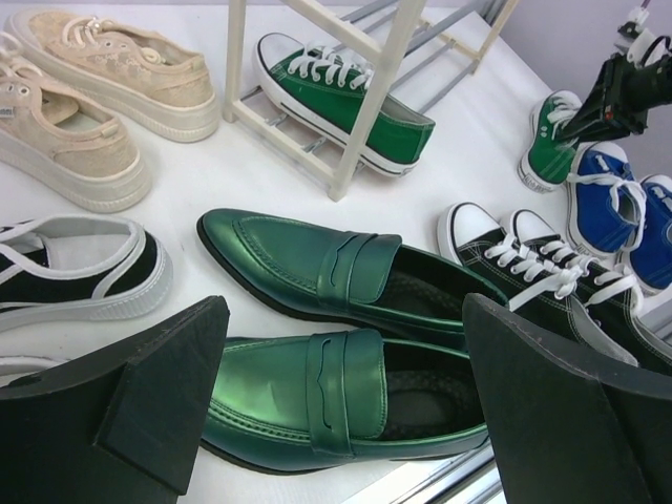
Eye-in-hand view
Input: Find the distance between pixel (251, 18) and the camera. Measure in mm.
Output: 652
Input: Quick check: how far is pixel (519, 216) from pixel (144, 18)? Measure in mm.
Output: 592
Input: need distance pixel (307, 349) to pixel (173, 402)
Measure in mm.
Output: 223
